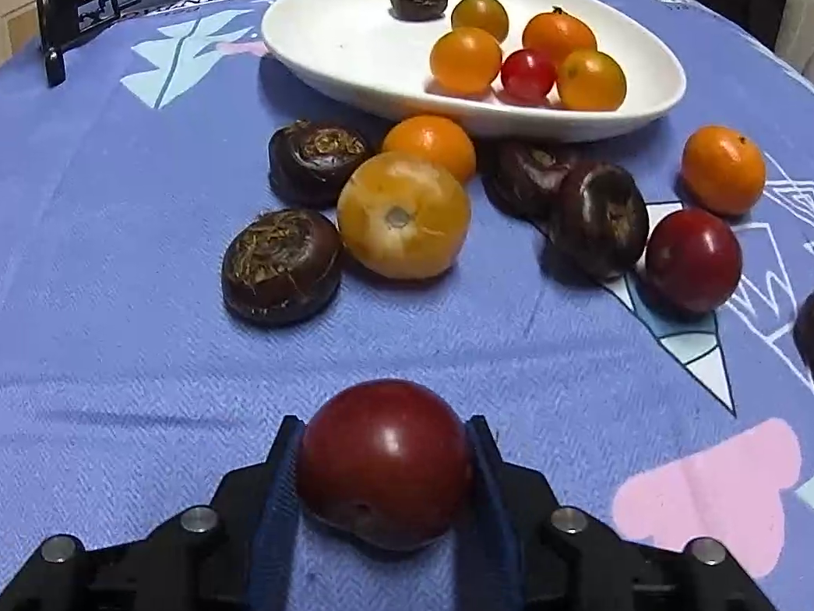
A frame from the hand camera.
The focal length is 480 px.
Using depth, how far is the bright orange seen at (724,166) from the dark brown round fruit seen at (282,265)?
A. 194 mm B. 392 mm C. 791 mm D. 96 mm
A
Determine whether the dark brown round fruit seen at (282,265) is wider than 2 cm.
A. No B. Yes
B
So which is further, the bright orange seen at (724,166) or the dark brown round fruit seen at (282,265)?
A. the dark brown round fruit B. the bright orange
B
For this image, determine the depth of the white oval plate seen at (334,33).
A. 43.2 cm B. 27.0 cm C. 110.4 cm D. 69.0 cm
B
